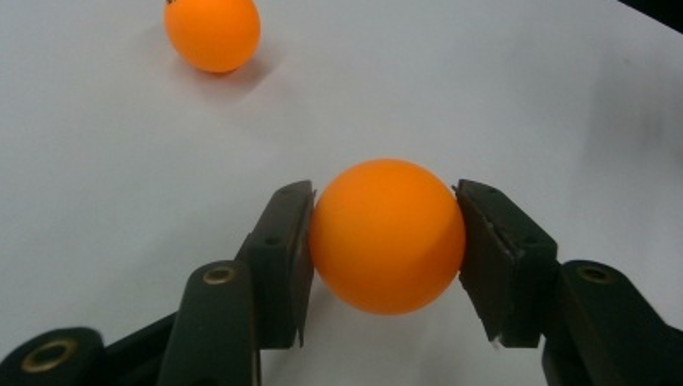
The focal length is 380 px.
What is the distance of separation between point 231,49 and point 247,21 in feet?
0.044

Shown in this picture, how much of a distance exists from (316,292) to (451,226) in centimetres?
7.2

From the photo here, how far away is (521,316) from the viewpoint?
6.7 centimetres

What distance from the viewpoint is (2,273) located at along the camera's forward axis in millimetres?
119

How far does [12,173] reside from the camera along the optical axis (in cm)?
13.5

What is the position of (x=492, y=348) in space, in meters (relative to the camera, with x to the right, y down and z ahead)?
(0.056, 0.058, 0.138)

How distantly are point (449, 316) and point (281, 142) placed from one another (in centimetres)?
9.9

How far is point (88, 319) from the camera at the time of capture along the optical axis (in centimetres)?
11.7

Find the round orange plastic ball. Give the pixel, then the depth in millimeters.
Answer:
(385, 236), 72 millimeters

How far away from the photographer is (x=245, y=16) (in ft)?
0.512

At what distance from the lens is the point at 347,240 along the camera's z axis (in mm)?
76

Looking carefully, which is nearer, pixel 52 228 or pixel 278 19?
pixel 52 228

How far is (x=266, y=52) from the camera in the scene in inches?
7.57

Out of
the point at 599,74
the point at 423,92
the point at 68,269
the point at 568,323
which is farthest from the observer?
the point at 599,74

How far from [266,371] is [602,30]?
32.6cm

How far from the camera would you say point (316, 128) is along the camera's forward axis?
17.4 centimetres

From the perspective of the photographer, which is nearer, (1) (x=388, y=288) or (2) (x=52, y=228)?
(1) (x=388, y=288)

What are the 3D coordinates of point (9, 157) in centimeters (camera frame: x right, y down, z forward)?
(-12.1, -1.3, 13.8)
